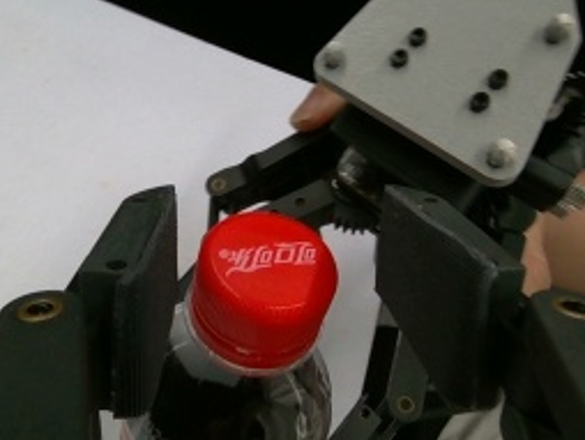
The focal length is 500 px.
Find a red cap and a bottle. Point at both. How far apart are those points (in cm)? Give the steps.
Red cap: at (266, 284), depth ≈ 9.6 cm
Bottle: at (226, 436), depth ≈ 11.4 cm
Offset across the image ≈ 3.8 cm
Depth offset = 11.4 - 9.6 = 1.8 cm
Total distance = √(offset across the image² + depth offset²) = √(3.8² + 1.8²) = 4.2 cm
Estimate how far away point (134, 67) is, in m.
0.475
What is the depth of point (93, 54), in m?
0.475
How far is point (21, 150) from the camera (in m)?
0.380
